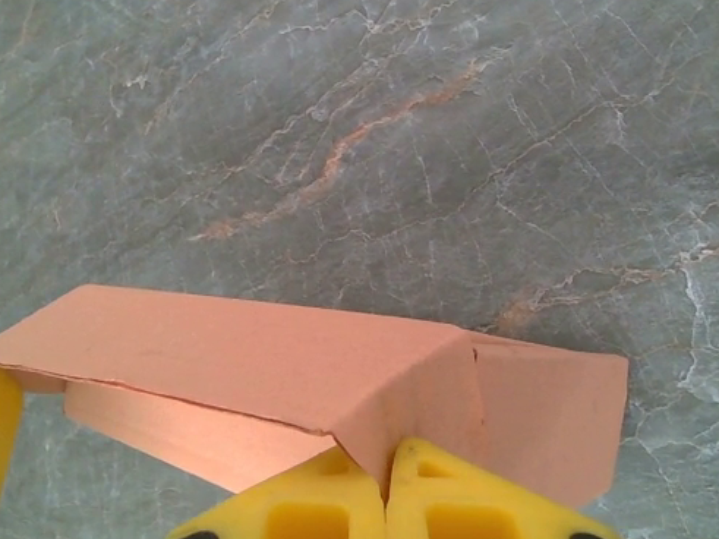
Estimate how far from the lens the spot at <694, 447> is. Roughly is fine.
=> It's about 18 cm away.
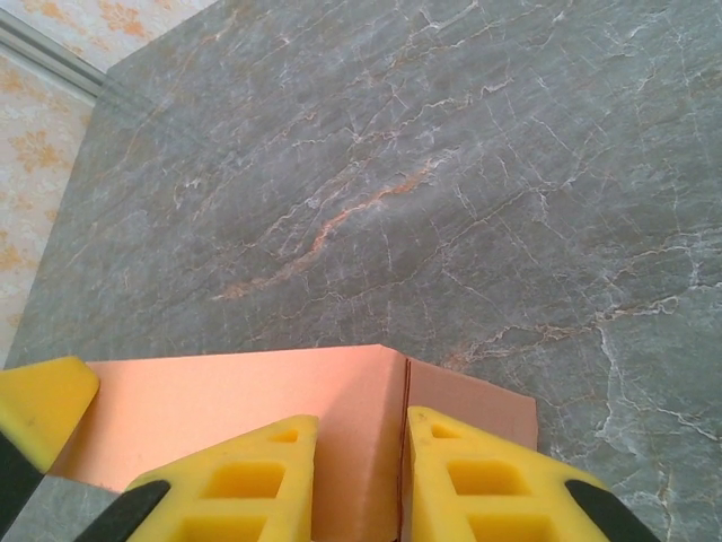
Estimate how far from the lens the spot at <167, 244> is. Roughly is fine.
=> It's about 37 cm away.
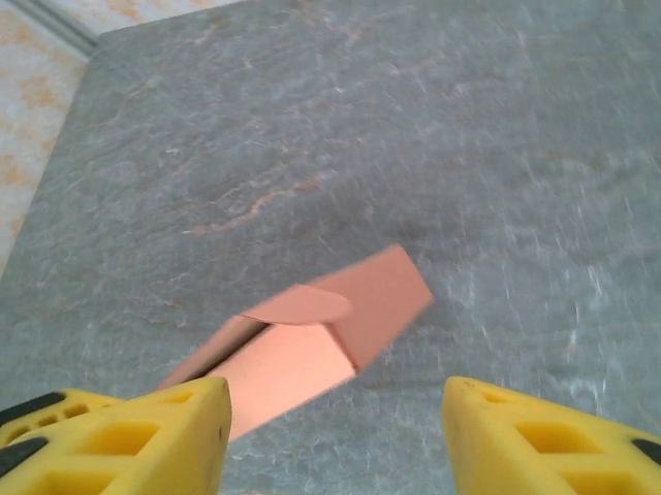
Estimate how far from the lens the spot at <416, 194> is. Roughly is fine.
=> It's about 34 cm away.
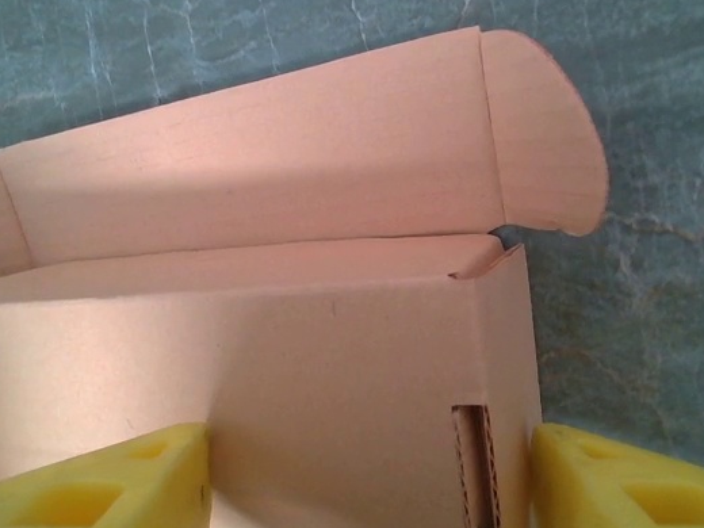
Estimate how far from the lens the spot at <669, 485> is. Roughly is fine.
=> It's about 7 cm away.
